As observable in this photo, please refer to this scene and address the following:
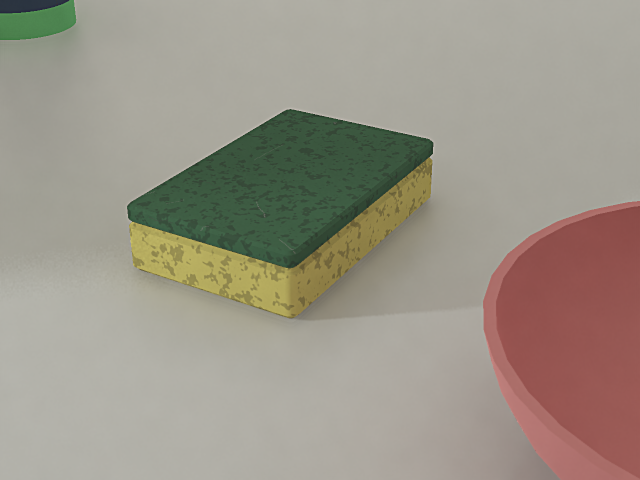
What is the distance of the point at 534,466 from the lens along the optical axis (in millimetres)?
256

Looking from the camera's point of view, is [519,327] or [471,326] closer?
[519,327]

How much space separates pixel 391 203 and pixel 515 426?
0.109 metres

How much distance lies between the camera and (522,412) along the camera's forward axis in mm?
213

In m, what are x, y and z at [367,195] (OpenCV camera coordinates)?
(0.016, -0.015, 0.337)

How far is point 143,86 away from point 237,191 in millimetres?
180

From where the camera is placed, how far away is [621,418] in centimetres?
26.6

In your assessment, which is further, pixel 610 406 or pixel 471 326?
pixel 471 326

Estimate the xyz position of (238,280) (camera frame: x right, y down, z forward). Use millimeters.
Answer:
(-25, 13, 318)

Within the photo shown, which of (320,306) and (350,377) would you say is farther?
(320,306)

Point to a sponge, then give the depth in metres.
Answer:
(281, 209), 0.327 metres

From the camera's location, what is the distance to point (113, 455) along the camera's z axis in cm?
26.0

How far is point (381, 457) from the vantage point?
0.259 m

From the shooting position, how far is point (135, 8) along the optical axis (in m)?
0.618

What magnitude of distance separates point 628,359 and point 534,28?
33.7 centimetres

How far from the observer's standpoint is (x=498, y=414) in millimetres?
274

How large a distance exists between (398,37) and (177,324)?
0.985ft

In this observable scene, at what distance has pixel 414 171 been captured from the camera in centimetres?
36.9
